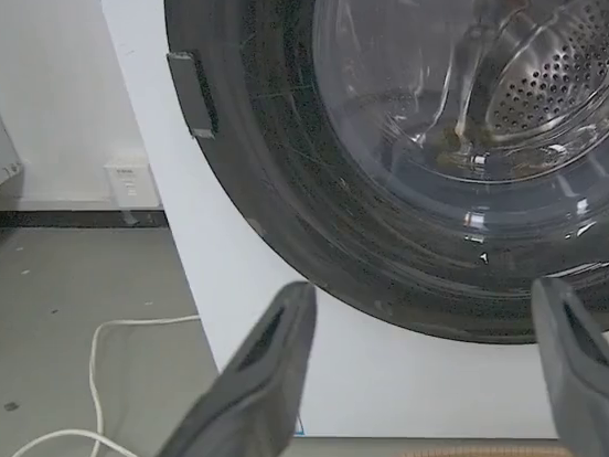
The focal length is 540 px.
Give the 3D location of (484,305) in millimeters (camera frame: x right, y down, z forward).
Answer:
(156, 68, 453)

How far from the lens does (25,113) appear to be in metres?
1.182

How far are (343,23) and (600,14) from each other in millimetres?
197

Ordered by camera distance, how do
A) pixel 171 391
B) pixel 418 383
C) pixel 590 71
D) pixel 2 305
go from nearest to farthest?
pixel 590 71 → pixel 418 383 → pixel 171 391 → pixel 2 305

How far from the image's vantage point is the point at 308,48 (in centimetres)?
43.0

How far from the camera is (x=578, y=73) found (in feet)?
1.337

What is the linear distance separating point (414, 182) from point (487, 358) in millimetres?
204

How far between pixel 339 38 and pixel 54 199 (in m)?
1.010

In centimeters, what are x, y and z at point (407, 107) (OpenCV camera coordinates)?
(8.6, -10.2, 45.6)

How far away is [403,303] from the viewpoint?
474 mm

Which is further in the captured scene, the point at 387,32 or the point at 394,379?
the point at 394,379

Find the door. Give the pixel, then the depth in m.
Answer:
[532,91], 0.425 m

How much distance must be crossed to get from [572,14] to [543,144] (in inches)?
4.18

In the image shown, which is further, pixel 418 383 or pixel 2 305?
pixel 2 305

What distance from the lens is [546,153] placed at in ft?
1.458

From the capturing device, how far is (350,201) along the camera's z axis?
462mm

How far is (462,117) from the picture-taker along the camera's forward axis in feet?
1.480

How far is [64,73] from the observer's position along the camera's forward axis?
3.657ft
